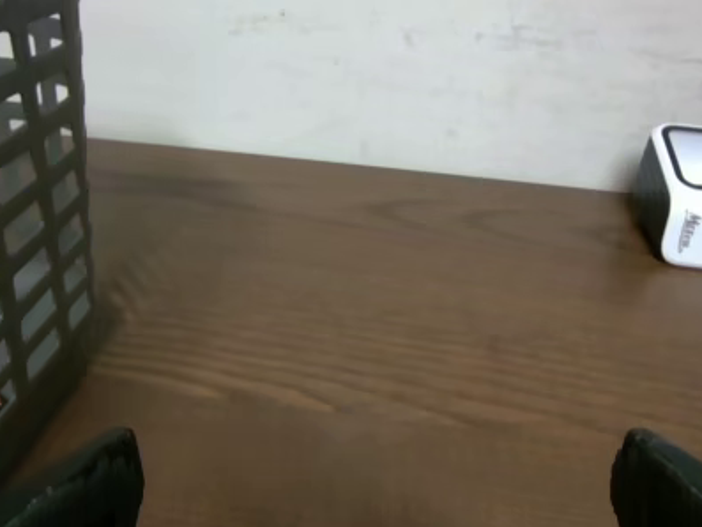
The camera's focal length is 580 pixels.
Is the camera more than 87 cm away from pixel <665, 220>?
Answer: nope
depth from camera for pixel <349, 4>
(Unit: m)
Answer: 0.546 m
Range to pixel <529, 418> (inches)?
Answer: 12.8 in
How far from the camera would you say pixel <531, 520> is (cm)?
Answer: 26.9 cm
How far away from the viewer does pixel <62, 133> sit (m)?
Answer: 0.270 m
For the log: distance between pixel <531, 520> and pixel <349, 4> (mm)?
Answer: 470 mm
